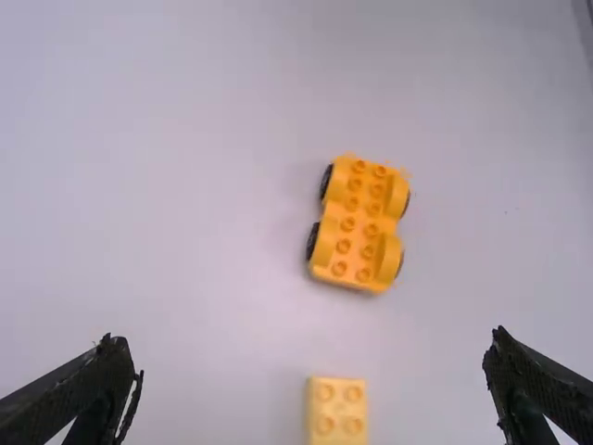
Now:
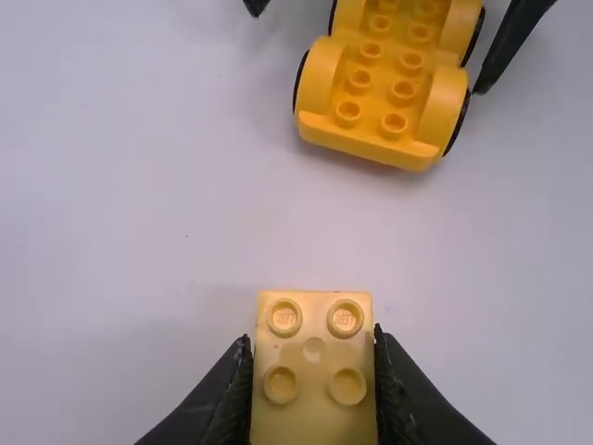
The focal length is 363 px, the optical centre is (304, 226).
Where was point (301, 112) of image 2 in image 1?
[315, 266]
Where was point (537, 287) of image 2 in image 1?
[438, 352]
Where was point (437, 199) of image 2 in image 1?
[387, 304]
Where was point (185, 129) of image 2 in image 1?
[236, 265]
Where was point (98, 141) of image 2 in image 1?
[181, 277]
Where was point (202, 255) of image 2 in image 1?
[260, 350]
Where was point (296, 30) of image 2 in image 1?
[295, 183]
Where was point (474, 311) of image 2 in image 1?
[407, 369]
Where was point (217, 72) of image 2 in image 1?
[248, 220]
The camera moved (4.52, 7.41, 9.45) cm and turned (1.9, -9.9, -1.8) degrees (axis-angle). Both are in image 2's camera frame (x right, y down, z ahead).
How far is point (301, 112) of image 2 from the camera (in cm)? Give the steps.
Same point in image 1: (315, 266)
Lens distortion: small
Corrected for the turn = (315, 266) rotated by (-1.9, 9.9, 1.8) degrees = (377, 281)
Shift in y = 281 - 112 = 169 px
Pixels from centre = 281 - 226 = 55 px
Depth = (focal length * move down - pixels from centre * move ahead) / shift = (363 * 7.41 - 55 * 9.45) / 169 = (2689.83 - 519.75) / 169 = 2170.08 / 169 = 12.8 cm
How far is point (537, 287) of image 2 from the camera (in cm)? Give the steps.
Same point in image 1: (438, 352)
Lens distortion: small
Corrected for the turn = (438, 352) rotated by (-1.9, 9.9, 1.8) degrees = (513, 383)
Shift in y = 383 - 287 = 96 px
Pixels from centre = 383 - 226 = 157 px
Depth = (focal length * move down - pixels from centre * move ahead) / shift = (363 * 7.41 - 157 * 9.45) / 96 = (2689.83 - 1483.65) / 96 = 1206.18 / 96 = 12.6 cm
